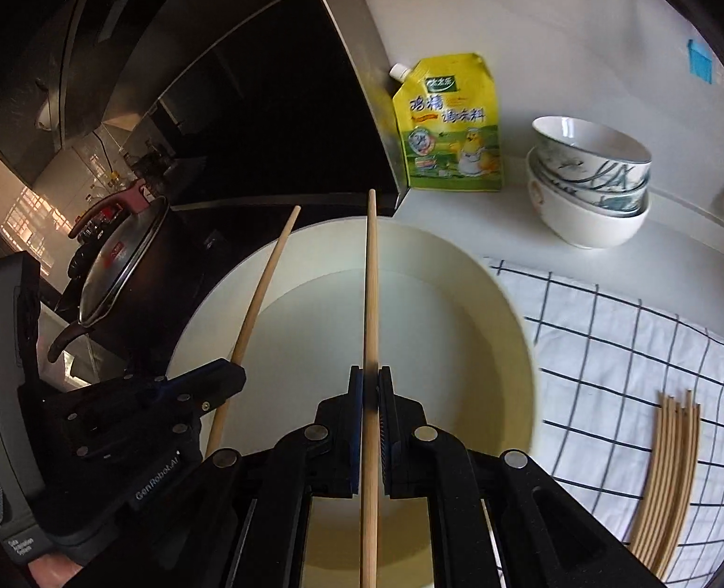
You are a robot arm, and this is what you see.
From the camera, how far is pixel (505, 270) (millimeters)? Roughly is fine. Tell me briefly.
238 mm.
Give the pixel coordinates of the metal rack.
I don't see the metal rack anywhere in the frame.
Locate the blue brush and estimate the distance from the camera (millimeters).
I can't tell, because I don't see any blue brush.
Where in the image can you see the yellow pouch?
(449, 127)
